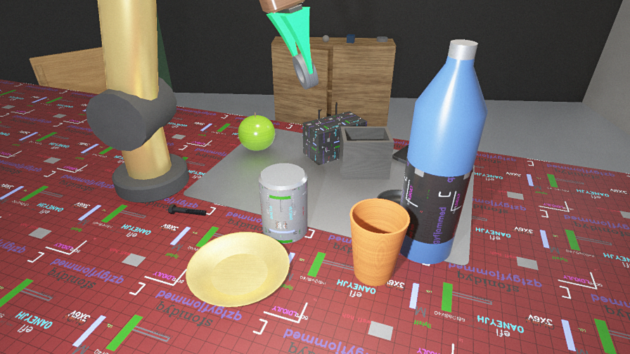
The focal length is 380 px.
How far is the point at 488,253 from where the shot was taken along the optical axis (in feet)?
1.957

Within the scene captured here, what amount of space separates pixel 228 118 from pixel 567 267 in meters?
0.809

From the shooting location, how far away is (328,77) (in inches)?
95.90

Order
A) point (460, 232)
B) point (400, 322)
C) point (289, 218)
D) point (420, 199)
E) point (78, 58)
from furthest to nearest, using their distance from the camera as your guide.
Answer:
point (78, 58) → point (460, 232) → point (289, 218) → point (420, 199) → point (400, 322)

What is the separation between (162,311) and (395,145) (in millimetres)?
611

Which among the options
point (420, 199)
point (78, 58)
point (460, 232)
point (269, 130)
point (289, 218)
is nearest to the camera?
point (420, 199)

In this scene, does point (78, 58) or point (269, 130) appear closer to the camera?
point (269, 130)

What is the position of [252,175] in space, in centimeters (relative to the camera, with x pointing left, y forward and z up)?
(12.7, 78.2, 0.4)

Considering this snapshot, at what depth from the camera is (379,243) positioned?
0.484 meters

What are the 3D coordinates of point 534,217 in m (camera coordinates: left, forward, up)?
(-0.384, 0.673, -0.071)

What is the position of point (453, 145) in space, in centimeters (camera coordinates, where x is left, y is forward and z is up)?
(-16.8, 46.7, 3.9)

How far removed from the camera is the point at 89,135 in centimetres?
93.1

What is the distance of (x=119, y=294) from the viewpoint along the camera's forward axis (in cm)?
52.4

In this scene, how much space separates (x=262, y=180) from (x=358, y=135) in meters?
0.293

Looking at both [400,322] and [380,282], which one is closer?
[400,322]

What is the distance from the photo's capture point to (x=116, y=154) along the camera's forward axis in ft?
2.796

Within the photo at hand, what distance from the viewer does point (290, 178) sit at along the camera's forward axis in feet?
1.864

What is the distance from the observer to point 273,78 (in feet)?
7.423

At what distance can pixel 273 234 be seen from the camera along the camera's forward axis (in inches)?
23.58

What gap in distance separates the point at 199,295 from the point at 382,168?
1.377 ft

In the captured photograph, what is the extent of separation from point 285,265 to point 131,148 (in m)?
0.335

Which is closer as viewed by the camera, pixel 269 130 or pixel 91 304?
pixel 91 304

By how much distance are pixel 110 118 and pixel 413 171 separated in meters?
0.483
